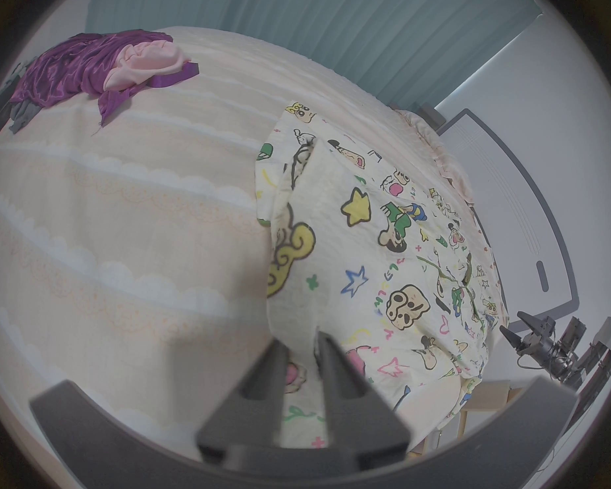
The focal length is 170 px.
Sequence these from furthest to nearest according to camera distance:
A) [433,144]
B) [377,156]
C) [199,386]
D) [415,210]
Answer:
[433,144] → [377,156] → [415,210] → [199,386]

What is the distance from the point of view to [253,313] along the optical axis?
0.095 m

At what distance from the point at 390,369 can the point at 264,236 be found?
143mm

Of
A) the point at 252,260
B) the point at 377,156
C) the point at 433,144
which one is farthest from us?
the point at 433,144

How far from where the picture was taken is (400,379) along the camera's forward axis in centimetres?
10.5

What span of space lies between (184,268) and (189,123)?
151 mm

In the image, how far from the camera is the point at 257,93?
8.15 inches

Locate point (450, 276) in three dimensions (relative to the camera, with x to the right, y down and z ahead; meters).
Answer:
(0.247, 0.053, 0.234)

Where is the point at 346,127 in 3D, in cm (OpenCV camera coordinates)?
(7.9, -22.3, 28.1)

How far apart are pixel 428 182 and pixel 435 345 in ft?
1.440

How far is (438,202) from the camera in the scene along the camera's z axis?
12.92 inches

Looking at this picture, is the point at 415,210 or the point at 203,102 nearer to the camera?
the point at 203,102

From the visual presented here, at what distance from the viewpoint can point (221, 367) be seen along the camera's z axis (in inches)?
2.90

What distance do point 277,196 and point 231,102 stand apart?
0.170m

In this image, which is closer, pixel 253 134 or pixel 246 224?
pixel 246 224

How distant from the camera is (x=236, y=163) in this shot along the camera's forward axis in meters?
0.134

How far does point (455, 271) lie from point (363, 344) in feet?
0.871

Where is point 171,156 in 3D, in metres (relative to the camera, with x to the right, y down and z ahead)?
(-0.111, -0.074, 0.109)

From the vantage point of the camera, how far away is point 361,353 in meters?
0.108

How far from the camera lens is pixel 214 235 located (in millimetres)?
103

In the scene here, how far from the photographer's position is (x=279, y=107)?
0.211 meters

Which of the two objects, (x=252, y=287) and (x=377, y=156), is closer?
(x=252, y=287)

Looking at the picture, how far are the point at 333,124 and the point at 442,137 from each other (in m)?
1.402
